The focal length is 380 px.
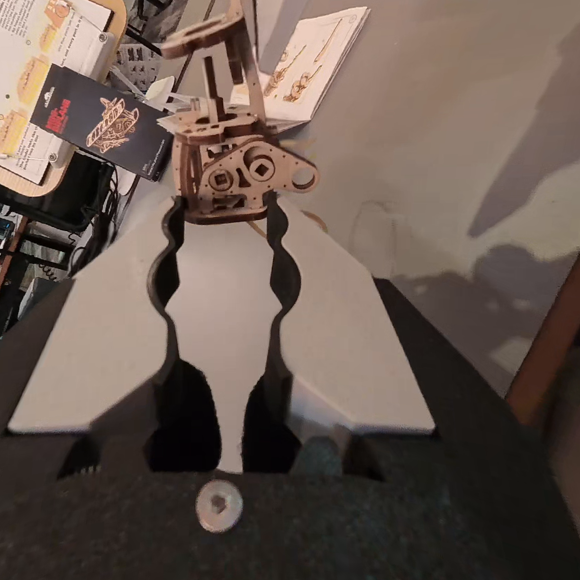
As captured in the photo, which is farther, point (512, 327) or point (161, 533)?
point (512, 327)

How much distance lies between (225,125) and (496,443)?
115mm

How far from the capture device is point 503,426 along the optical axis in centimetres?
7.4

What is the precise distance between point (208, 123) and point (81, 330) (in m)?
0.093

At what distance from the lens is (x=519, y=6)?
195mm

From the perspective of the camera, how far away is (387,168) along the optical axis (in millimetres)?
231

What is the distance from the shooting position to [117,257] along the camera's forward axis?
95 millimetres

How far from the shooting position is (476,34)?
0.209 metres

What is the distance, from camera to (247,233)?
320mm

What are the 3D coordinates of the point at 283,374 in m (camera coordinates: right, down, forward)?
(-0.002, 0.015, 0.075)

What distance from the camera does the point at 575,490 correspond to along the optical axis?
167 millimetres

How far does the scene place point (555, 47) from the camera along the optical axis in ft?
0.592

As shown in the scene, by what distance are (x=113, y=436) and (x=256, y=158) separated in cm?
10.0

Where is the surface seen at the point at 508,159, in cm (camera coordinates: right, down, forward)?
(9.5, -6.1, 18.5)

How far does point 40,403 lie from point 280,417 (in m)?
0.046

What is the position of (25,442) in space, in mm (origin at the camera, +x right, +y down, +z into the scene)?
(-42, 24, 58)

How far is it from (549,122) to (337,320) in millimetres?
154

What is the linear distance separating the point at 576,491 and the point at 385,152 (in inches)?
6.81

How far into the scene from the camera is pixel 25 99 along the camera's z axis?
0.487 metres
